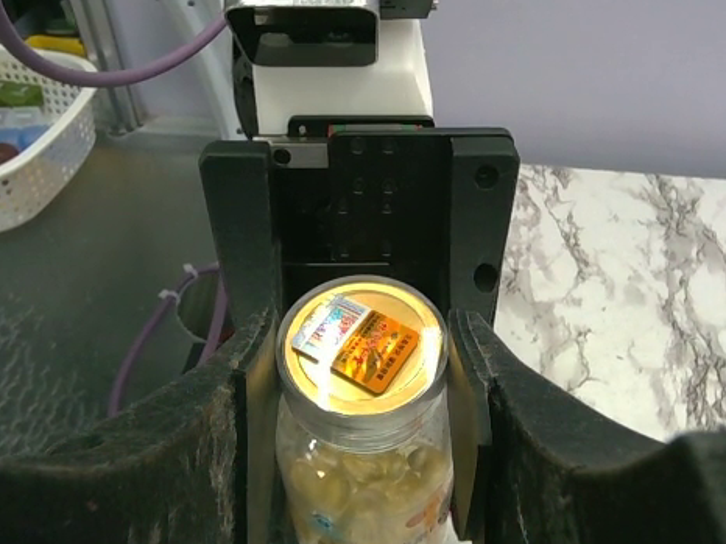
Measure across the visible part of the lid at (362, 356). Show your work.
Physical size ≈ 3.9 cm
Endpoints: (362, 278), (362, 445)
Apparent size = 445 − 278 = 167 px
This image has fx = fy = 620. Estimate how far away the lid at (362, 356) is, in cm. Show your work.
Distance from the camera = focal length × physical size ÷ apparent size = 620 × 3.9 ÷ 167 = 14.5 cm
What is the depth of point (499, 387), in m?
0.095
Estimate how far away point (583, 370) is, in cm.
52.3
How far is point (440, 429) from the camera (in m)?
0.148
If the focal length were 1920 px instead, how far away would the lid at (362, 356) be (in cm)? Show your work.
Distance from the camera = focal length × physical size ÷ apparent size = 1920 × 3.9 ÷ 167 = 44.8 cm
